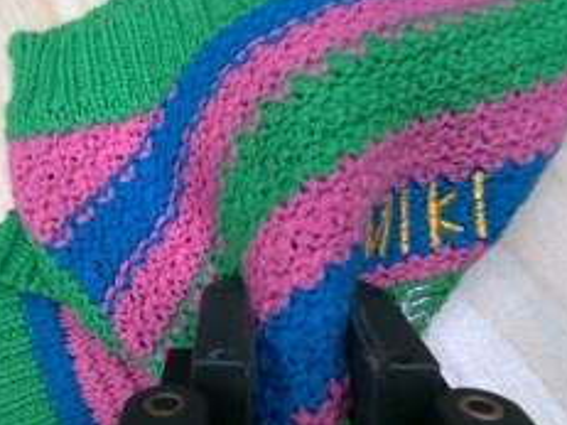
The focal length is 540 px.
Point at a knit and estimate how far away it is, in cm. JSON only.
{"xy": [290, 138], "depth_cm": 8.5}
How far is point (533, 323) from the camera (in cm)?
12.4
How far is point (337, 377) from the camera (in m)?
0.083
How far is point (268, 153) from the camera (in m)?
0.086
